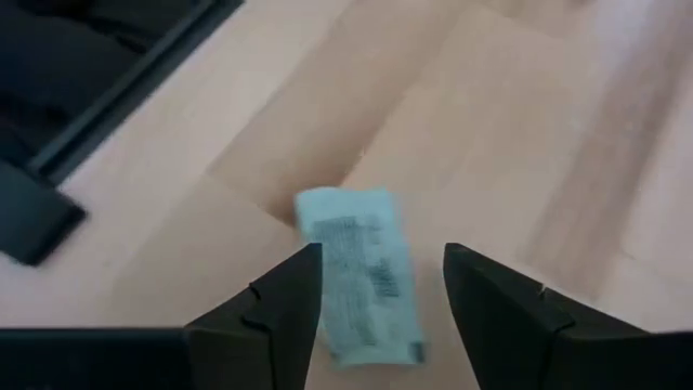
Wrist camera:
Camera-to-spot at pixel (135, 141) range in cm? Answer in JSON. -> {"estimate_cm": 14.4}
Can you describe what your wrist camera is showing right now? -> I'm looking down at a light wooden surface with a small, pale green packet lying on it, between my two black gripper fingers. The packet has some blurry darker print on it. In the upper left there is a dark area with a black edge, and a black object sits near the left side.
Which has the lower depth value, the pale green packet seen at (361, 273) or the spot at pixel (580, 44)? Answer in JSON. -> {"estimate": "pale green packet seen at (361, 273)"}
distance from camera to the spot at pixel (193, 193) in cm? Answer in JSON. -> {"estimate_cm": 13.5}
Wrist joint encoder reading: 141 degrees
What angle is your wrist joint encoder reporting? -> 141 degrees
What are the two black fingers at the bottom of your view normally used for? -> Gripping and picking up objects
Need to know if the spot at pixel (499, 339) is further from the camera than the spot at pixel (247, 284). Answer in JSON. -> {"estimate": false}
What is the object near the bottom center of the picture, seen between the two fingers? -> A small pale green packet
